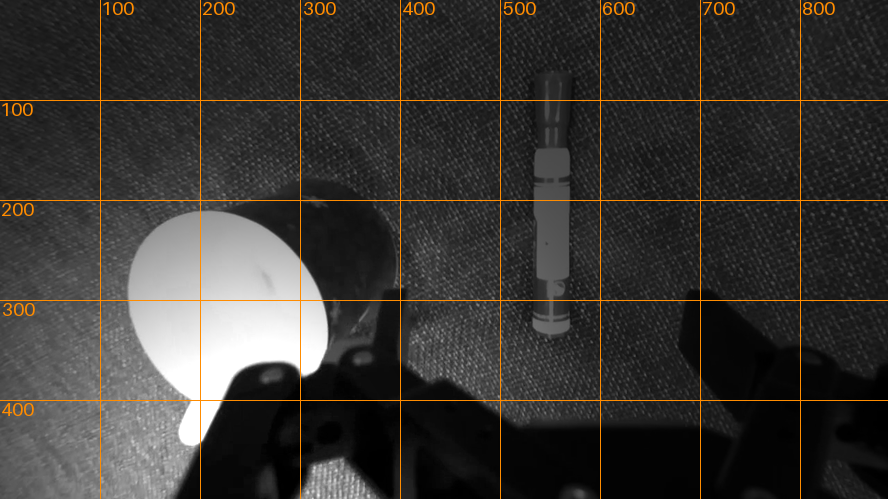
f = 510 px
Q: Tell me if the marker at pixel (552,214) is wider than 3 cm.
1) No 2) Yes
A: 1) No
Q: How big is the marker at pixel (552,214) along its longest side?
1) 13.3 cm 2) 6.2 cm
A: 1) 13.3 cm
